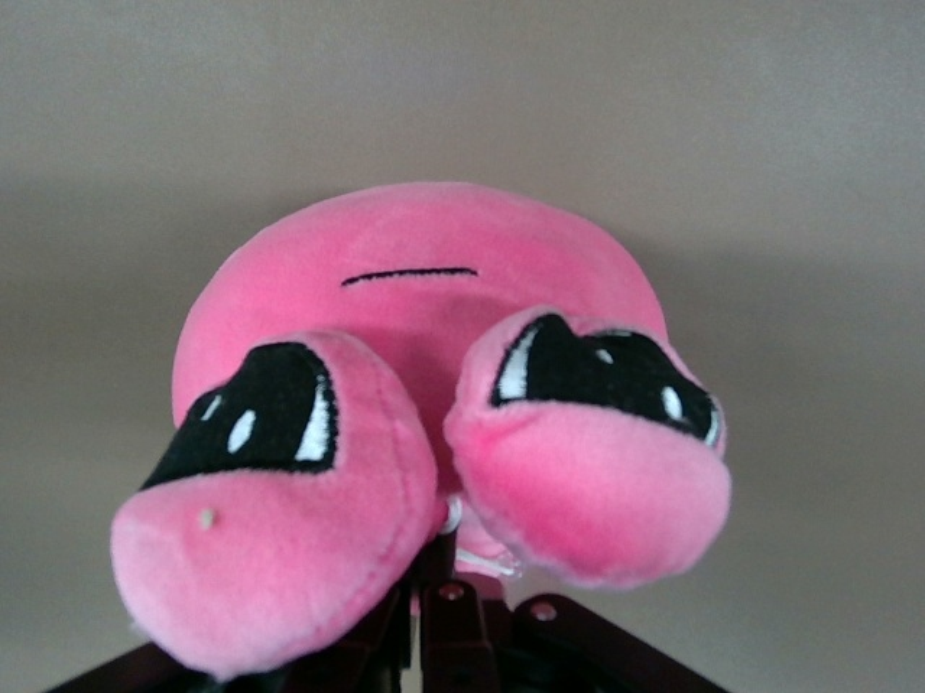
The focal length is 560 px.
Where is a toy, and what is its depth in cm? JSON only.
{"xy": [412, 350], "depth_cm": 16.6}
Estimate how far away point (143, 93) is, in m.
0.243
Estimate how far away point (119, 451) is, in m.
0.306
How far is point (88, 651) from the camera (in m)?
0.358
